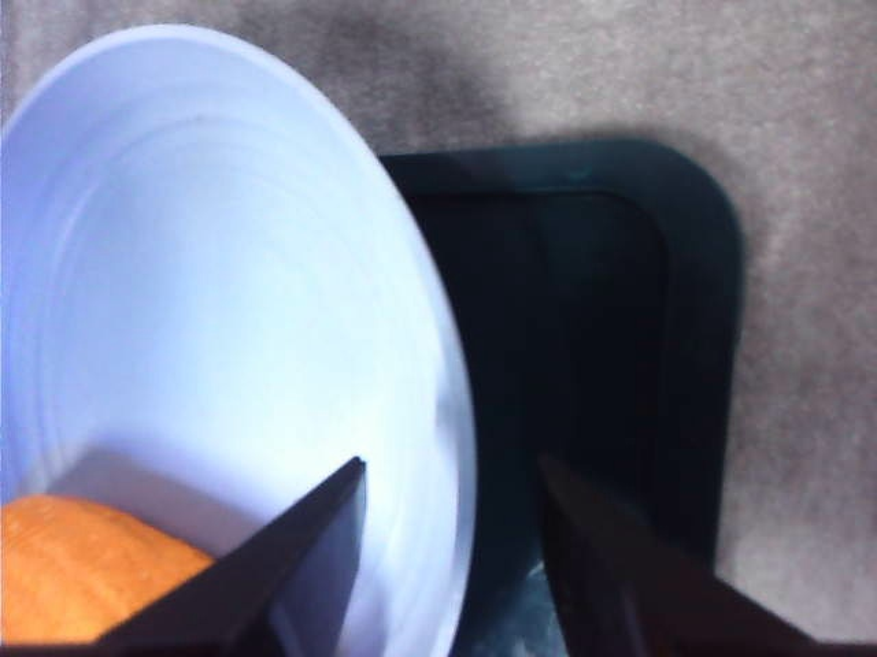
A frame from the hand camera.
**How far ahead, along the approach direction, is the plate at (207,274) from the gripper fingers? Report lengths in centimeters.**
7.2 centimeters forward.

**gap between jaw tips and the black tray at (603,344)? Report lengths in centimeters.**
About 4.1 centimeters.

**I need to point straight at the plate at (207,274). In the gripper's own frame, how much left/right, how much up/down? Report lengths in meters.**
The alignment correction needed for the plate at (207,274) in the gripper's own frame is 0.072 meters to the left and 0.020 meters up.

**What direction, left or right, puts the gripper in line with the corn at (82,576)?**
Left, as far as I can tell.

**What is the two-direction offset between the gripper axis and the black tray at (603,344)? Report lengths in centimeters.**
It's 3.1 centimeters to the right and 2.3 centimeters up.

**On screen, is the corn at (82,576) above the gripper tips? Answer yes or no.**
No.

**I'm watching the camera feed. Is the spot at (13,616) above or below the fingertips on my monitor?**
The spot at (13,616) appears below the fingertips in the image.

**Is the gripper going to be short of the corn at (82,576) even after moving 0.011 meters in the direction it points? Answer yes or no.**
yes

